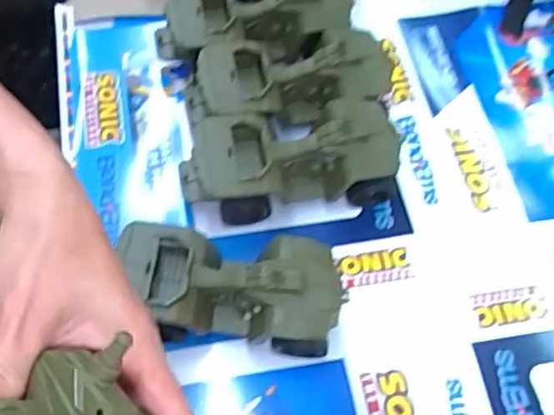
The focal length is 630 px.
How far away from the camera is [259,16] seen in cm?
60.7

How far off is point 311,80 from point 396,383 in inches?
10.69

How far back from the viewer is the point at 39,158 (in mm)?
267

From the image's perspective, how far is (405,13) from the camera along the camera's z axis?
2.289 ft

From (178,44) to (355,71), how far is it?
0.535 feet

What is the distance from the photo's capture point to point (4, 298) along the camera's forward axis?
0.237m

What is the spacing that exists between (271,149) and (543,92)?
0.313 metres

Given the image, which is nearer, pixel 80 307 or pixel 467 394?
pixel 80 307

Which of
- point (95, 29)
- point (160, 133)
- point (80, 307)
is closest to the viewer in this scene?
point (80, 307)

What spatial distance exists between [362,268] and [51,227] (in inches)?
13.79

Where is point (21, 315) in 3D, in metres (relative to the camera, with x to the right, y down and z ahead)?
(-0.095, 0.040, 0.233)

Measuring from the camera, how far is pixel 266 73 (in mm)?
579

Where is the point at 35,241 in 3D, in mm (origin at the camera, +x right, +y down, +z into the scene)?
(-96, 14, 248)

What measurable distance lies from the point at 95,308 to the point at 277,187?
0.284 meters

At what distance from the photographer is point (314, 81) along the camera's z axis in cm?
57.6

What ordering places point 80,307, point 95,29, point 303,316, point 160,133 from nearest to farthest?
point 80,307, point 303,316, point 160,133, point 95,29

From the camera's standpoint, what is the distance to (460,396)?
20.18 inches

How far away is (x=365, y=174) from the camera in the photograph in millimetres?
529

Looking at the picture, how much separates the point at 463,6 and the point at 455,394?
0.419 m

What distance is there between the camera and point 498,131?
632mm

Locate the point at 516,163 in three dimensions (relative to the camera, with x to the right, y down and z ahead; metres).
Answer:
(0.228, -0.042, 0.616)

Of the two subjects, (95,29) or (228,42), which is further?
(95,29)

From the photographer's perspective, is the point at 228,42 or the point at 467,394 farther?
the point at 228,42
